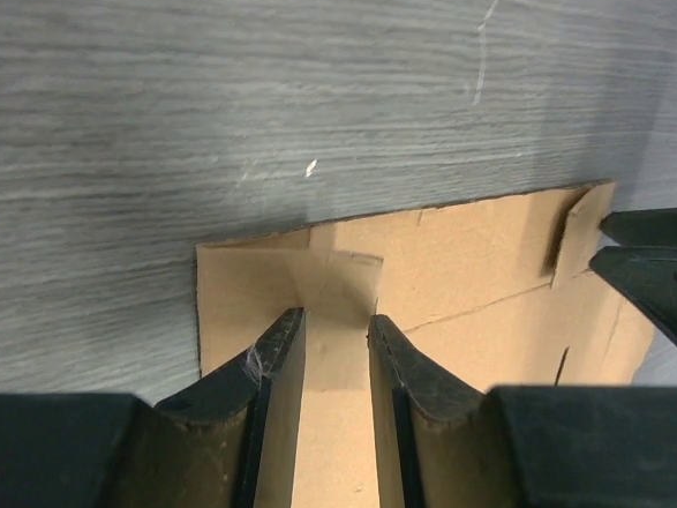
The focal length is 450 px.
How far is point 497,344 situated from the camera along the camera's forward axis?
266 mm

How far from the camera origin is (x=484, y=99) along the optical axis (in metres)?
0.187

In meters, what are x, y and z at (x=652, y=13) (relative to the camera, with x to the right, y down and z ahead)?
(0.160, -0.123, 0.230)

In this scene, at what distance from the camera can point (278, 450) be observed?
86mm

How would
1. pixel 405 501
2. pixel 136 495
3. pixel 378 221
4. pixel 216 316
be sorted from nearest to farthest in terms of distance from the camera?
pixel 136 495
pixel 405 501
pixel 216 316
pixel 378 221

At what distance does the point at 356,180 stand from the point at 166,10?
8.0cm

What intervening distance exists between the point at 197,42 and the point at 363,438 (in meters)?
0.188

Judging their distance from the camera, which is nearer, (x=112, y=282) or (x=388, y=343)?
(x=388, y=343)

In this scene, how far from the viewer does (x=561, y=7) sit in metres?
0.192

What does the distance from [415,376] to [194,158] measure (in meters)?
0.087

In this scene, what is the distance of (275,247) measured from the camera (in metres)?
0.156

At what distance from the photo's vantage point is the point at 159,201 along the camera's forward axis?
0.129 metres

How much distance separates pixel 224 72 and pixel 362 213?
7.1 centimetres

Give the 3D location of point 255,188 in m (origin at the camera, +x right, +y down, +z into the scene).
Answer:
(-0.026, -0.021, 0.144)

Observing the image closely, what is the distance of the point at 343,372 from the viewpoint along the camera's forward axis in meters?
0.197

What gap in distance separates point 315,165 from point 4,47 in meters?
0.087

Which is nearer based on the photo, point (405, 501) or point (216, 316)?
point (405, 501)

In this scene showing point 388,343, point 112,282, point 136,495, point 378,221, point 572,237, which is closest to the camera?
point 136,495

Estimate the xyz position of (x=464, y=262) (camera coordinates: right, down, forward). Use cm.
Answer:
(6.1, 0.4, 21.8)

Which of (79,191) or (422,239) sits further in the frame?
(422,239)

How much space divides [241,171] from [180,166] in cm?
1.9

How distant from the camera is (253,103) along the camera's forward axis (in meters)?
0.134

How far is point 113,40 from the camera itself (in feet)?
0.360
